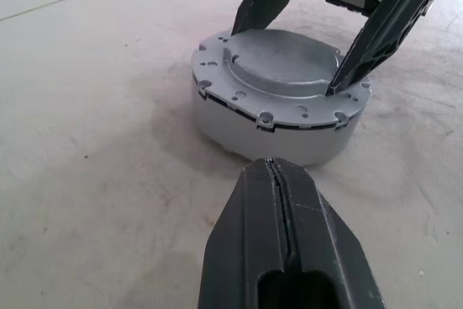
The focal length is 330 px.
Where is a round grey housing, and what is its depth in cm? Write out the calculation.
Pixel: (260, 102)
Endpoints: (192, 87), (365, 105)
Size in pixels = √((365 - 192)² + (105 - 87)²) = 174 px
Real size ≈ 8.5 cm
Depth = focal length × real size / size in pixels = 330 × 8.5 / 174 = 16.1 cm
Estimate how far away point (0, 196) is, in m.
0.137
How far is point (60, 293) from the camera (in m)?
0.111
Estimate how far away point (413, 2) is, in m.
0.159
